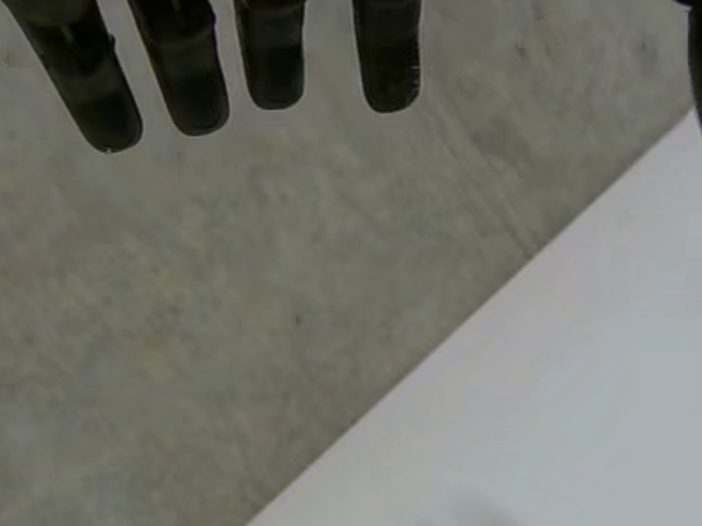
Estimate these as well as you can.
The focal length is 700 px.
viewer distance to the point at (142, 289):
54.7 centimetres
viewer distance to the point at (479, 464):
40.7 centimetres
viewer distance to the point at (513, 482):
37.0 centimetres
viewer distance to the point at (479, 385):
49.4 centimetres
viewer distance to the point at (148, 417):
54.7 centimetres
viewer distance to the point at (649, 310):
42.9 centimetres
